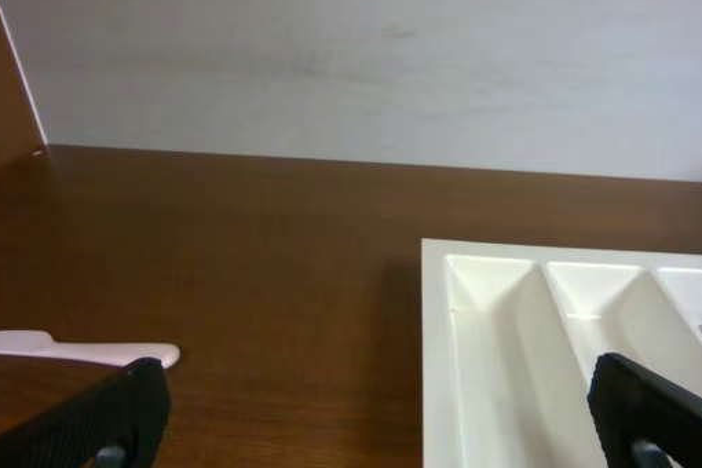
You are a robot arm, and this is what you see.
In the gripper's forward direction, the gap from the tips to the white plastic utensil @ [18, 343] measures 18 centimeters.
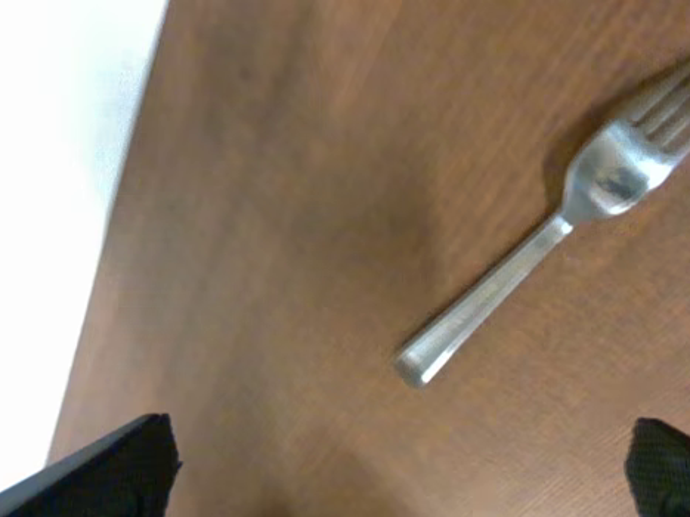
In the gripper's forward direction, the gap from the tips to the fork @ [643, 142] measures 10 centimeters.
